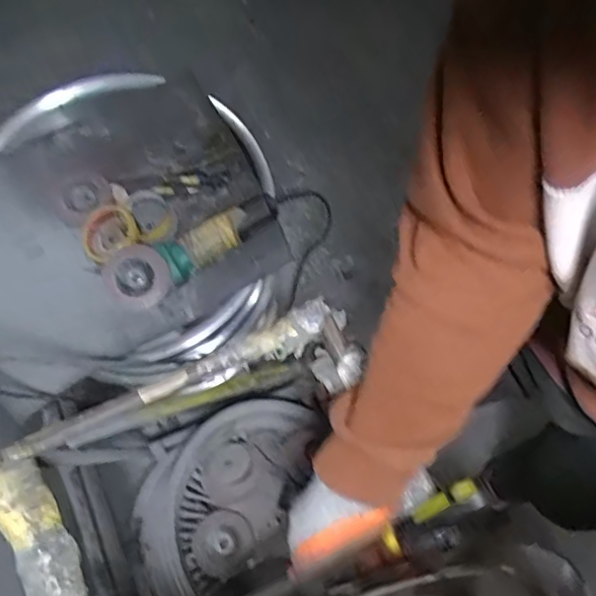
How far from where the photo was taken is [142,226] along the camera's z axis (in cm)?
87.0

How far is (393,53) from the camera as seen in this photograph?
1.608 meters

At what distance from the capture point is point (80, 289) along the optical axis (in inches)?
33.99

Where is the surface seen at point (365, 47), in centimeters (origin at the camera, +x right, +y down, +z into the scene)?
(17.6, -65.6, 153.3)

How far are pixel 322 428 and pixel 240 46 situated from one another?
86.9 cm

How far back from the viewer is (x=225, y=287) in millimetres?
885

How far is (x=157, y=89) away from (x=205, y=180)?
0.605 ft

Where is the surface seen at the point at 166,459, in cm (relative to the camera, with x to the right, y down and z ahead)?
(-22.0, 27.1, 98.4)

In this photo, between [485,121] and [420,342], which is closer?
[485,121]

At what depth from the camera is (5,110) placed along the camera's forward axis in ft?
4.997

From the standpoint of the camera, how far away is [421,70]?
1685 mm

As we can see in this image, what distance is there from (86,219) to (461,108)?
70.1cm

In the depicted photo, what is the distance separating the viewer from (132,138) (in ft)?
3.147

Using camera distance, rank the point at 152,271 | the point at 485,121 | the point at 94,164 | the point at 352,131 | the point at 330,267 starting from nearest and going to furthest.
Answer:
the point at 485,121
the point at 152,271
the point at 94,164
the point at 330,267
the point at 352,131

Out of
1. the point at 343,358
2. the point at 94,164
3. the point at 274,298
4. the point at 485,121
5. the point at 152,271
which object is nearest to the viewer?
the point at 485,121

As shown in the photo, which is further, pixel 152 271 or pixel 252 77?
pixel 252 77

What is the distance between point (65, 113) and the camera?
0.917m

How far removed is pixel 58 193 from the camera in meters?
0.893

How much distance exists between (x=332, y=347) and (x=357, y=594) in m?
0.224

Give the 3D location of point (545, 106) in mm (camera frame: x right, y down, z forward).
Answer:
(108, -83, 255)

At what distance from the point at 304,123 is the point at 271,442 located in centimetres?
87.6

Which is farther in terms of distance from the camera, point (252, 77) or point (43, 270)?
point (252, 77)

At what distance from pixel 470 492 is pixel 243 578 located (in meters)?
0.496
